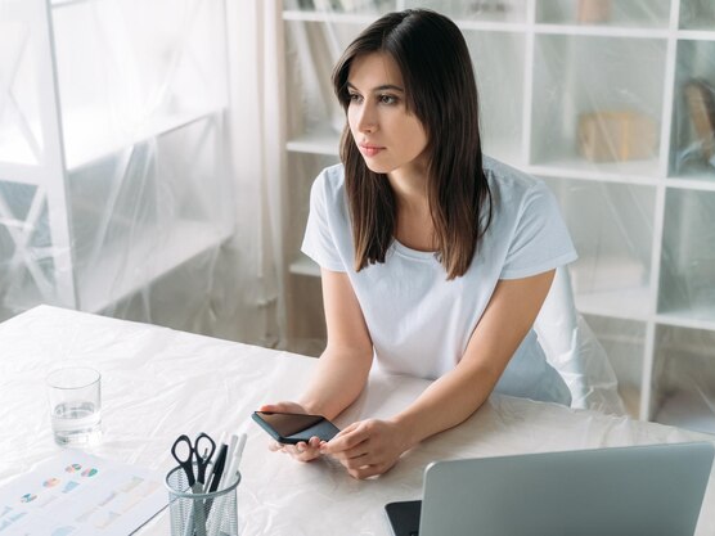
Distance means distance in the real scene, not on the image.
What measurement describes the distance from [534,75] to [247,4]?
2.84 ft

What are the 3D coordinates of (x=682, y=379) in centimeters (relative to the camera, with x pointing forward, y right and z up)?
(278, 87, -30)

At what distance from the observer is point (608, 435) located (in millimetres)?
1449

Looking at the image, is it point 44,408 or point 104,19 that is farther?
point 104,19

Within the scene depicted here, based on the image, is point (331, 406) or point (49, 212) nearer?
point (331, 406)

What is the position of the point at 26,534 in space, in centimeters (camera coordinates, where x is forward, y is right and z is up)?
(122, -39, -31)

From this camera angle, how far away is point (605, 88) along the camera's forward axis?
8.77 feet

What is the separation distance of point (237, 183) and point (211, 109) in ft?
0.85

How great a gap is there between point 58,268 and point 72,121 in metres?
0.36

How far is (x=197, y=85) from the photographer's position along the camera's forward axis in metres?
2.97

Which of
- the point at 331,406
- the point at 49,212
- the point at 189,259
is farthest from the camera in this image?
the point at 189,259

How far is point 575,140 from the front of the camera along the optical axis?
2758 millimetres

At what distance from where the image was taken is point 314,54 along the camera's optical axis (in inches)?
118

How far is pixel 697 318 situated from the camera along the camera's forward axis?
2.69 m

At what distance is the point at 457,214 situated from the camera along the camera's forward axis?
5.40 ft

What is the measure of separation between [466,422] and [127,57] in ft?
5.13

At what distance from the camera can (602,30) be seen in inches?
102

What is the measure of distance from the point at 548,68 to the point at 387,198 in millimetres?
1173

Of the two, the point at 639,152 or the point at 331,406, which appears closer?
the point at 331,406

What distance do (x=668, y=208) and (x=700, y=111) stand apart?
0.27 m

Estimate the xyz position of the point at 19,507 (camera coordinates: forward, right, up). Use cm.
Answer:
(128, -42, -30)

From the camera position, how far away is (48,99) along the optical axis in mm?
2382

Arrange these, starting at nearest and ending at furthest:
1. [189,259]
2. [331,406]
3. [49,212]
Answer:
[331,406] < [49,212] < [189,259]
